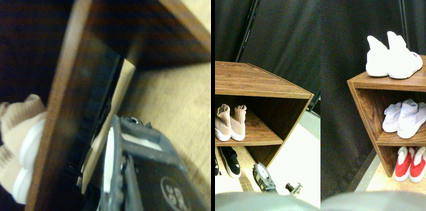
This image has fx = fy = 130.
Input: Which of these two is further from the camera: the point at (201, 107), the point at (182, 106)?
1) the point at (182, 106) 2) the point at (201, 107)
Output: 1
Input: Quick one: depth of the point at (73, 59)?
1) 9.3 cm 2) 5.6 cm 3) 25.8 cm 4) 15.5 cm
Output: 1
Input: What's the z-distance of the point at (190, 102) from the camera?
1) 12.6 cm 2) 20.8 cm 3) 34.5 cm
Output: 1
